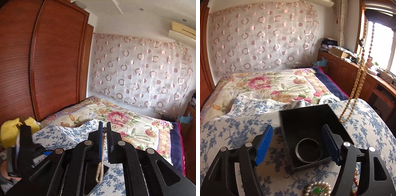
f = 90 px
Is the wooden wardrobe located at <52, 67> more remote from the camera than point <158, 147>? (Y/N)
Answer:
Y
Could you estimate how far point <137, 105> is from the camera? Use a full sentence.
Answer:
The distance between the camera and point <137, 105> comes out to 1.93 meters.
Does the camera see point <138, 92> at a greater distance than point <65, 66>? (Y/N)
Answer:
Y
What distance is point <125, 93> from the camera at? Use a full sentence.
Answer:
Relative to the camera, point <125, 93> sits at a depth of 2.00 meters.
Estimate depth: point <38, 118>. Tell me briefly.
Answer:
The distance from the camera to point <38, 118> is 0.87 meters.
